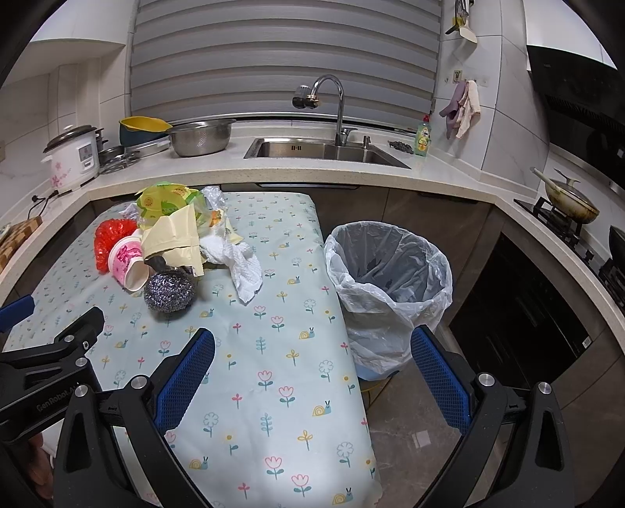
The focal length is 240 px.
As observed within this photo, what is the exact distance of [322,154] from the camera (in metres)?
1.07

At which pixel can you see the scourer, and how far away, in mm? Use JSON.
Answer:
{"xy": [169, 288], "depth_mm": 279}

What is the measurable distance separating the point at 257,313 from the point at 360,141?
111.2 centimetres

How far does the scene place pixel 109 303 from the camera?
0.934ft

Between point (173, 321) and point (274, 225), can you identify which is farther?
point (274, 225)

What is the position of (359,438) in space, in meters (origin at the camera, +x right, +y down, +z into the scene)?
(0.045, 0.172, 0.189)

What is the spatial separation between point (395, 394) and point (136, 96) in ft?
6.43

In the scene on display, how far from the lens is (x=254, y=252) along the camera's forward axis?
1.362ft

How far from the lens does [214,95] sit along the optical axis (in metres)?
0.91

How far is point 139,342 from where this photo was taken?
0.24m

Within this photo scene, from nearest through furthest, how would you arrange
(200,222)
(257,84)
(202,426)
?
(202,426), (200,222), (257,84)

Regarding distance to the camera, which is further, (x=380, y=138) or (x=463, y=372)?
(x=380, y=138)

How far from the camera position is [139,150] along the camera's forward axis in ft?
2.50

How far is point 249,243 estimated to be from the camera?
0.44 m

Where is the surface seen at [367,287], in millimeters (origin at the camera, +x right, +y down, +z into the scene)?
(77, 36, 343)

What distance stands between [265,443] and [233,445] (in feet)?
0.10

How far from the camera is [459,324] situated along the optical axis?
1.04m

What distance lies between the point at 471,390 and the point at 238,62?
4.355 feet
